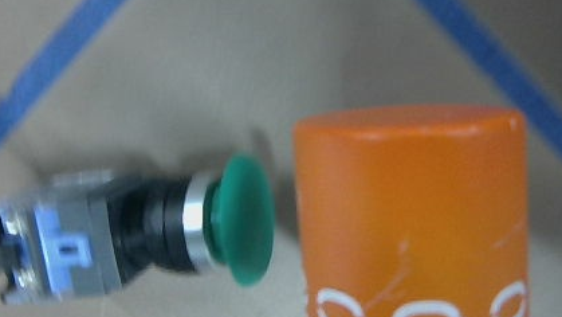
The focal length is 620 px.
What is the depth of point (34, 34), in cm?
20.8
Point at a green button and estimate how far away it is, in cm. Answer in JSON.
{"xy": [133, 231], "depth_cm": 19.3}
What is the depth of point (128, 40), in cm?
20.8
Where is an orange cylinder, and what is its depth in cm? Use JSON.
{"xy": [407, 263], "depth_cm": 10.4}
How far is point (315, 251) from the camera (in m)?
0.11
